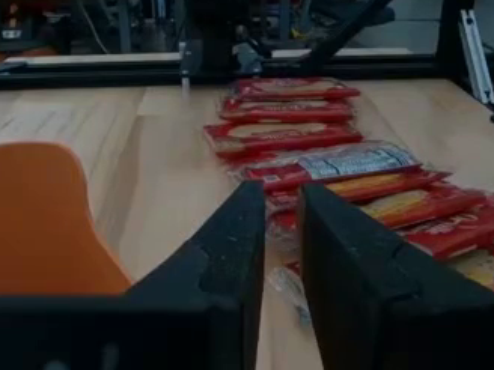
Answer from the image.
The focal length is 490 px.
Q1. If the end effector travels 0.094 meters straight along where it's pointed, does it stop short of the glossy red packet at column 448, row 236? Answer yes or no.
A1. Yes.

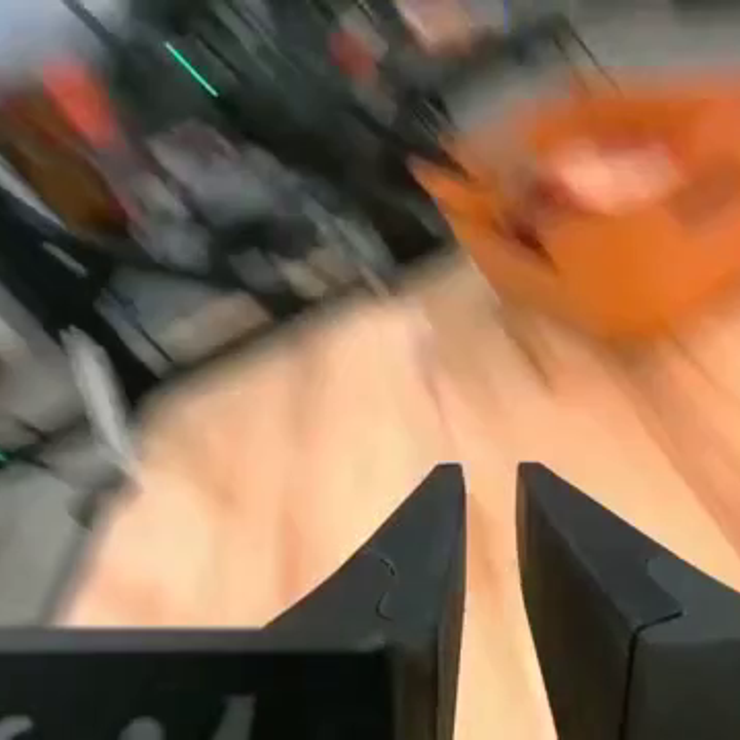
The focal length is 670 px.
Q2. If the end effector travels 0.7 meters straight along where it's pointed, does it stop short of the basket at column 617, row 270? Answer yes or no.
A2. No.

